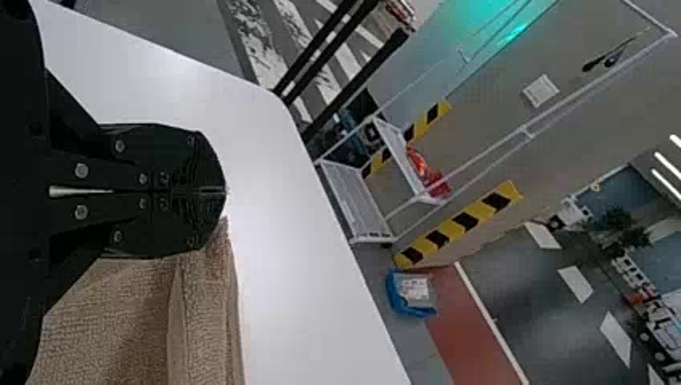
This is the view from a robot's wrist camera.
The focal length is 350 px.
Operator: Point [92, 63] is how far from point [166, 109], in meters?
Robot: Around 0.071 m.
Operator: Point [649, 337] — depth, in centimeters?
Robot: It's 671.3 cm away.
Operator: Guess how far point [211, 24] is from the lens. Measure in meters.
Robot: 2.478 m.
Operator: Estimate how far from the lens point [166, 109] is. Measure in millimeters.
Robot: The depth is 343 mm.
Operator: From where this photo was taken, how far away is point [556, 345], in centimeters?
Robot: 335.5 cm from the camera.
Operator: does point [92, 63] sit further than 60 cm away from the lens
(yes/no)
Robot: no
